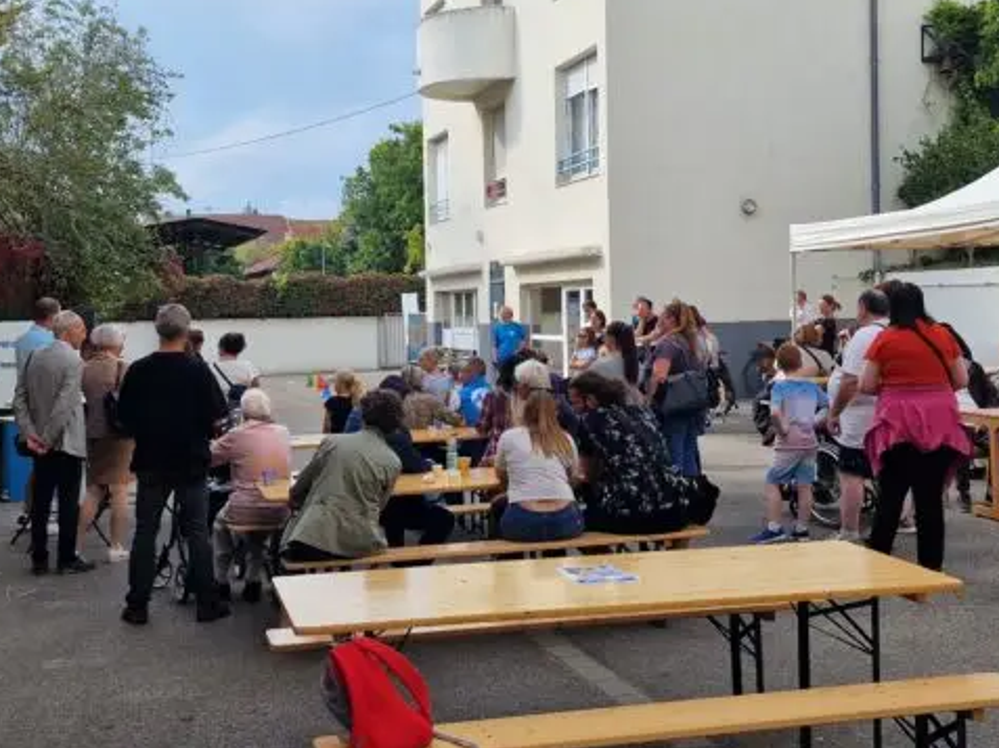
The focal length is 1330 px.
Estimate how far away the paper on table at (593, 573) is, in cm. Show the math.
Endpoints: (561, 575), (635, 573)
Physical size ~ 29.9 cm
Apparent size = sqrt((635 - 561)**2 + (575 - 573)**2) = 74 px
Depth = focal length * physical size / apparent size = 1330 * 29.9 / 74 = 537.4 cm
